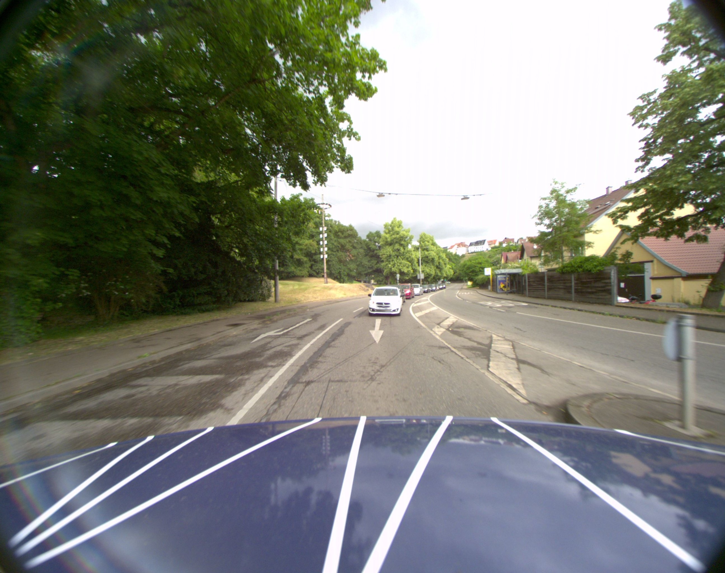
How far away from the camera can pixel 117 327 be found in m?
10.4

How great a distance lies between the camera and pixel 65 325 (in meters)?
11.3

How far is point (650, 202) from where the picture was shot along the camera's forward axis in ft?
34.6

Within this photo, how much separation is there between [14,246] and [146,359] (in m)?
3.91

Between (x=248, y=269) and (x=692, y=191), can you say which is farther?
(x=248, y=269)

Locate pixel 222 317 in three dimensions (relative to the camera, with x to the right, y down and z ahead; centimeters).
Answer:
(-699, 139, 1256)

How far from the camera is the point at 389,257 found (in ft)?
175

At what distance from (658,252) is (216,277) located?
111ft

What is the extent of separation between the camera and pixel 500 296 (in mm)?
24366

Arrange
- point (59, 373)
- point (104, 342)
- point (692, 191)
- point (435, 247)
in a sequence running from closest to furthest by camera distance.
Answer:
point (59, 373)
point (104, 342)
point (692, 191)
point (435, 247)

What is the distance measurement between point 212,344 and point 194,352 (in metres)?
0.80

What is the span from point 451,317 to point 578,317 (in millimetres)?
5428

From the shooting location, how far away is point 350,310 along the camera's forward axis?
16425 millimetres

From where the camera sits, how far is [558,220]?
17.5 metres

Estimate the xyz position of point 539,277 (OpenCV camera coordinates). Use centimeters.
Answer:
(1390, -89, 2012)

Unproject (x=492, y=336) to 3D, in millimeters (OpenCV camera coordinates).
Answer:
(4055, 1478, 8024)

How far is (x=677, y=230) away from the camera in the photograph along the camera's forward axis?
12291mm

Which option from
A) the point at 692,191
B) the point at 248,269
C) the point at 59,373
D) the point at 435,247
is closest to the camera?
the point at 59,373

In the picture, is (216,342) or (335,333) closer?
(216,342)

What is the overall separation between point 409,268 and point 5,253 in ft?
160

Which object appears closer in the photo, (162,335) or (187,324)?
(162,335)

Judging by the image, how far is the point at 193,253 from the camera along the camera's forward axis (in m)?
12.6

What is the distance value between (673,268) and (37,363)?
3504 centimetres
